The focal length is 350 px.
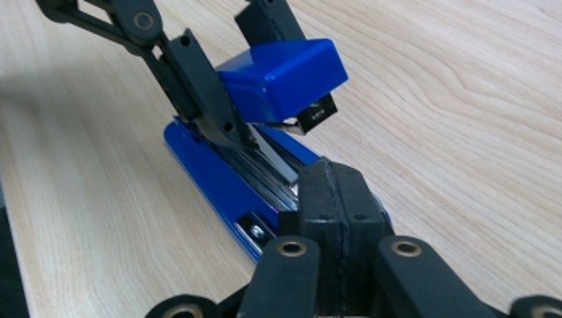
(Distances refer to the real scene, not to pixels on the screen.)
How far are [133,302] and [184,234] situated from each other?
3.6cm

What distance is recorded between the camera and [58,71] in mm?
281

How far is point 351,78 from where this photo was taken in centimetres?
22.7

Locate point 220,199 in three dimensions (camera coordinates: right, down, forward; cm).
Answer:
(-2.9, 1.9, 16.8)

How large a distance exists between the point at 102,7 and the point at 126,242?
112 millimetres

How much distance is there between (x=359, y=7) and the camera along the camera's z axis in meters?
0.282

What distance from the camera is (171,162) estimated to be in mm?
201

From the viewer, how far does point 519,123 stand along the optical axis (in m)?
0.183

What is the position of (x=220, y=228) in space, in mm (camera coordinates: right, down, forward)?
(-29, 33, 168)

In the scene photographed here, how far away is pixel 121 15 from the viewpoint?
0.315 ft

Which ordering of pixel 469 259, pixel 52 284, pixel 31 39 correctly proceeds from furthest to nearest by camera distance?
1. pixel 31 39
2. pixel 52 284
3. pixel 469 259

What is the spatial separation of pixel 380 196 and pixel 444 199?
3.0 centimetres

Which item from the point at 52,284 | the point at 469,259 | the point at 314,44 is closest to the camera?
the point at 314,44

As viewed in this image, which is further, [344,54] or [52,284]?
[344,54]

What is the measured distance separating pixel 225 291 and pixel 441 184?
0.112 metres

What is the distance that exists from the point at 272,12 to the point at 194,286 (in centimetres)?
11.4

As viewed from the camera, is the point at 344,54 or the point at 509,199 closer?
the point at 509,199

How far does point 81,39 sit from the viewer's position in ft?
1.012

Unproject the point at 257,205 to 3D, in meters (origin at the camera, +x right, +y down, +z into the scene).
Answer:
(-0.010, 0.021, 0.157)

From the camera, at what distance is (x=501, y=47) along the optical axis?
0.226 metres

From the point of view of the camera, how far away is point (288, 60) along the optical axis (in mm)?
89

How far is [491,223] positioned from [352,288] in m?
0.115

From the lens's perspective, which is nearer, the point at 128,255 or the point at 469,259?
the point at 469,259
